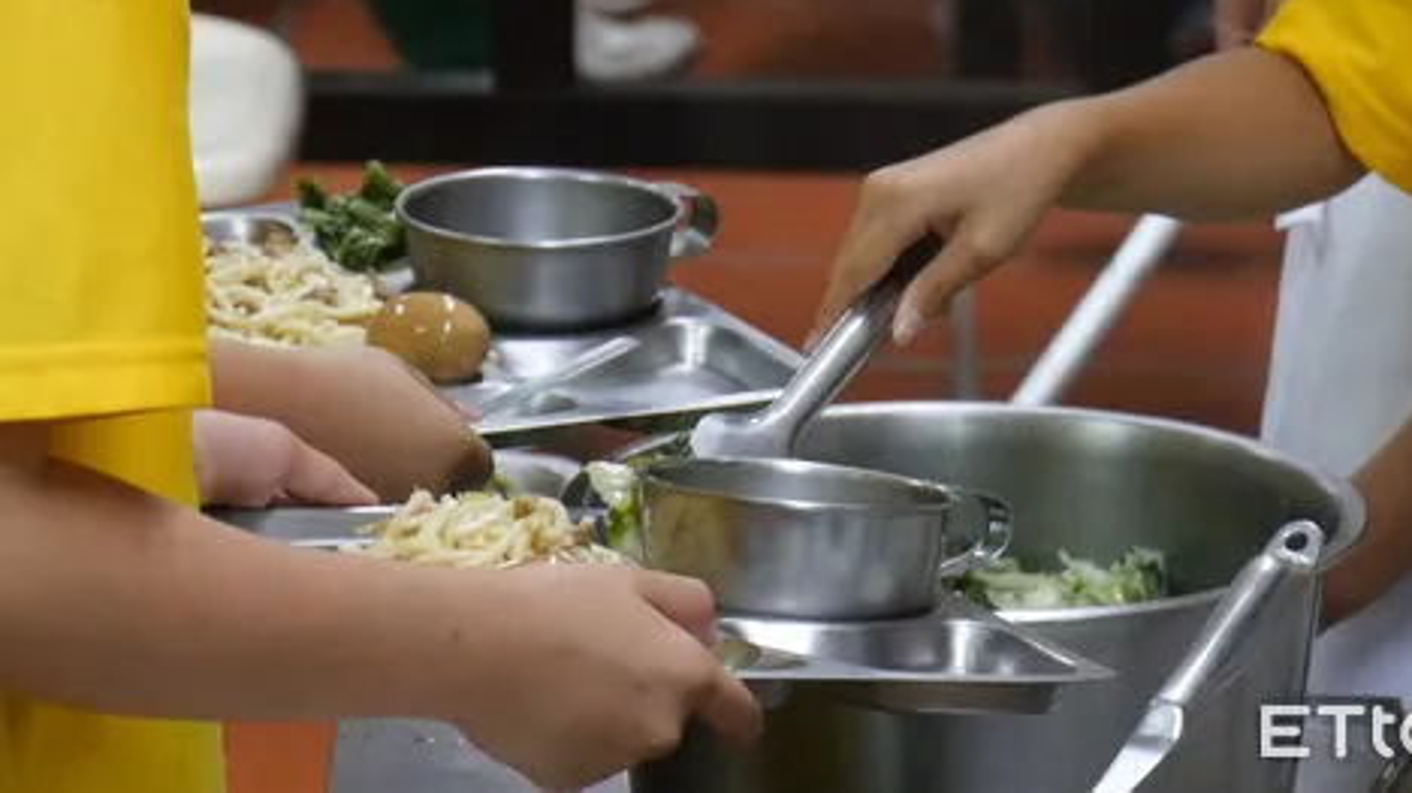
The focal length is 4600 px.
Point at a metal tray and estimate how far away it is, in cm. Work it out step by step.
Position in the image: (613, 393)
Endpoints: (203, 230), (770, 399)
Span in the image = sqrt((770 - 203)^2 + (399 - 230)^2) = 592 px
Physical span ≈ 29.1 cm
Depth = focal length * physical span / span in the image = 4600 * 29.1 / 592 = 226.1 cm
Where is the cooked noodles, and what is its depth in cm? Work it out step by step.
Position in the image: (487, 532)
Endpoints: (375, 529), (626, 559)
Span in the image = sqrt((626 - 375)^2 + (559 - 529)^2) = 253 px
Physical span ≈ 10.4 cm
Depth = focal length * physical span / span in the image = 4600 * 10.4 / 253 = 189.1 cm
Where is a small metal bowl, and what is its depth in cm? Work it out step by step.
Position in the image: (813, 538)
Endpoints: (644, 523), (1003, 550)
Span in the image = sqrt((1003 - 644)^2 + (550 - 523)^2) = 360 px
Physical span ≈ 14.1 cm
Depth = focal length * physical span / span in the image = 4600 * 14.1 / 360 = 180.2 cm
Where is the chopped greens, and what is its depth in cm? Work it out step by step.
Position in the image: (1066, 583)
Endpoints: (954, 589), (1166, 577)
Span in the image = sqrt((1166 - 954)^2 + (589 - 577)^2) = 212 px
Physical span ≈ 9.3 cm
Depth = focal length * physical span / span in the image = 4600 * 9.3 / 212 = 201.8 cm
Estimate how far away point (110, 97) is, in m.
1.572
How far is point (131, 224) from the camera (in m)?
1.573
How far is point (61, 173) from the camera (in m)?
1.559
